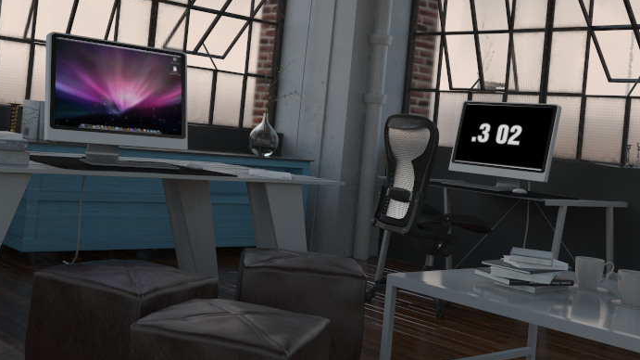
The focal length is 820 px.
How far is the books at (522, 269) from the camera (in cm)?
294.9
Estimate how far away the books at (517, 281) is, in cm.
294.4
